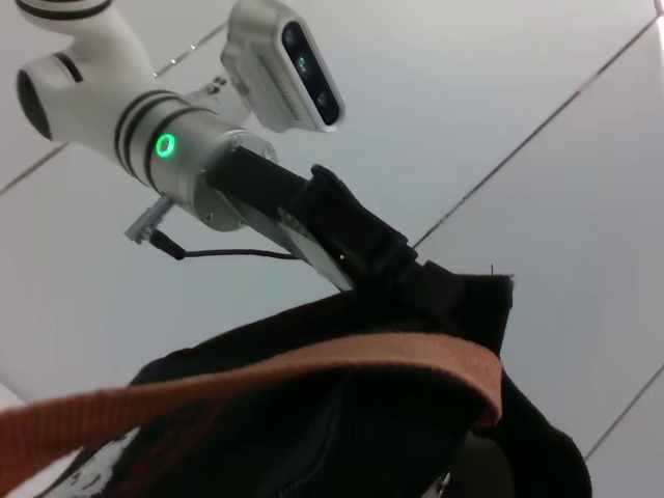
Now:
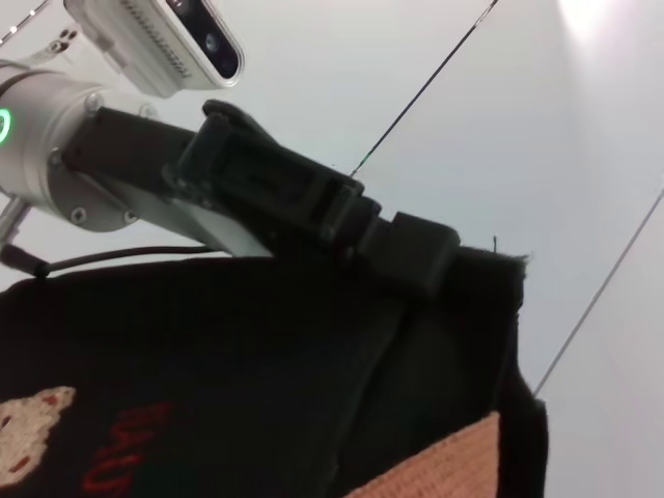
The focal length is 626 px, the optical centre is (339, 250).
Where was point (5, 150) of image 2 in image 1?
[167, 163]
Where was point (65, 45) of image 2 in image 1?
[217, 89]
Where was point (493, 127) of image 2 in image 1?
[584, 188]
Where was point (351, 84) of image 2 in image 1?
[450, 137]
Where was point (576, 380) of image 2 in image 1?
[635, 438]
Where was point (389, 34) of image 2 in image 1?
[491, 95]
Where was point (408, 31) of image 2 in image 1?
[510, 93]
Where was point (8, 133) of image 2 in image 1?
[171, 151]
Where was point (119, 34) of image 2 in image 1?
[256, 85]
